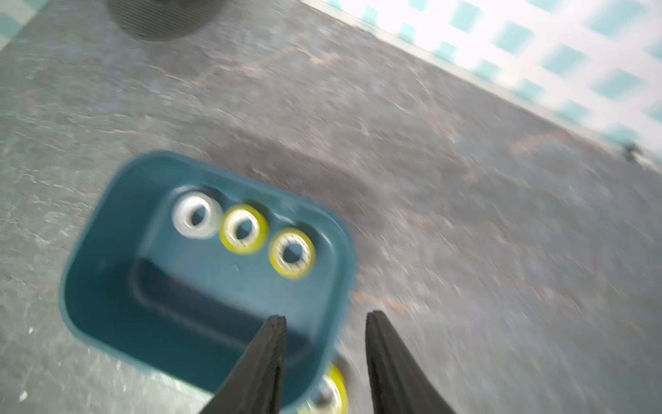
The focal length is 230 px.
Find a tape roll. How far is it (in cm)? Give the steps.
Location: (242, 213)
Opposite edges: (223, 220), (264, 240)
Size in pixels = √((264 − 223)² + (240 − 220)²) = 46 px
True size ≈ 5.0 cm
Depth = focal length × true size ÷ size in pixels = 230 × 5.0 ÷ 46 = 25.0 cm
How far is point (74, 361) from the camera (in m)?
0.249
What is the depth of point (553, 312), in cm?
24.6
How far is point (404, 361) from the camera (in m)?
0.067
